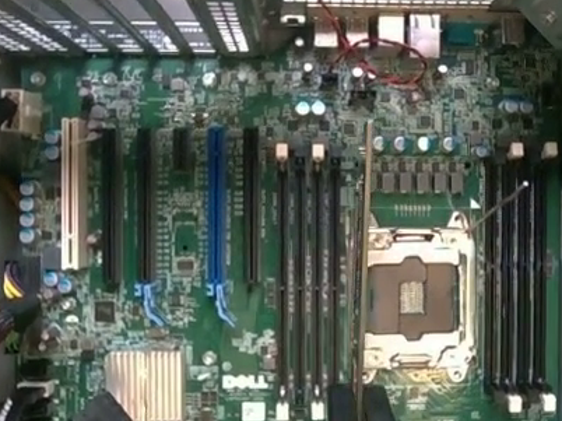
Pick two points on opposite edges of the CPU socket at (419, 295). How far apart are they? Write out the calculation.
Actual span ≈ 8.2 cm
Endpoints: (419, 230), (419, 367)
Apparent span = 367 - 230 = 137 px
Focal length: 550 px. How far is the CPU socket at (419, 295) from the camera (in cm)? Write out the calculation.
Depth = focal length * actual span / apparent span = 550 * 8.2 / 137 = 32.9 cm
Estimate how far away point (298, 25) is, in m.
0.319
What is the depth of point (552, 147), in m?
0.318
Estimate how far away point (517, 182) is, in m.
0.334
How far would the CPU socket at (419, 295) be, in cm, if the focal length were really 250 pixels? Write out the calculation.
Depth = focal length * actual span / apparent span = 250 * 8.2 / 137 = 15.0 cm
